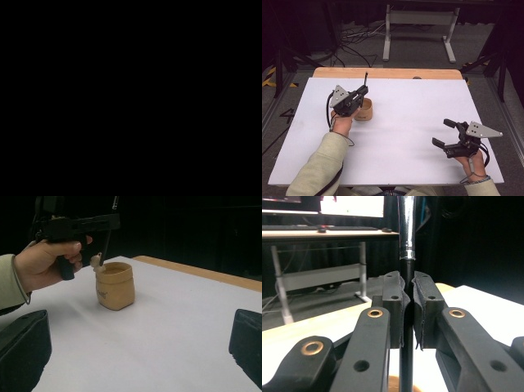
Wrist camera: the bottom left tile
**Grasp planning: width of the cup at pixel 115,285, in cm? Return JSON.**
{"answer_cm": 7.4}

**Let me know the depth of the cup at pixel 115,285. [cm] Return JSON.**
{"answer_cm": 37.1}

